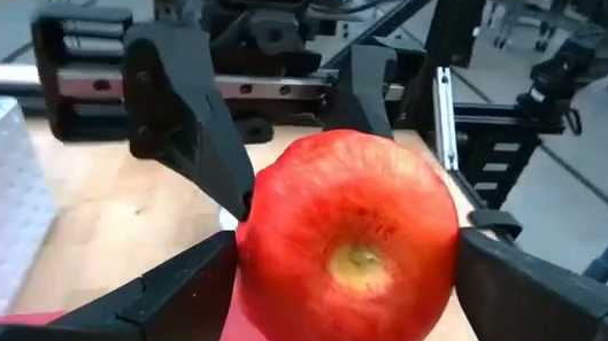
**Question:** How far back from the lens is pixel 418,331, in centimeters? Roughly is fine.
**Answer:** 10 cm

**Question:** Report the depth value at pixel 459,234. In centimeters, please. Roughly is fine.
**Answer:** 10 cm

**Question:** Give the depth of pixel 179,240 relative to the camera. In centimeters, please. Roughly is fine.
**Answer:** 34 cm

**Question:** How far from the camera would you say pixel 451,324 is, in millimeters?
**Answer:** 299 mm

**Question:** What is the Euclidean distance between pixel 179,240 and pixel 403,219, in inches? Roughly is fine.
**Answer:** 11 in

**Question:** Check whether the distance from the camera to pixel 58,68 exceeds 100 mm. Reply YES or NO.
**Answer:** YES

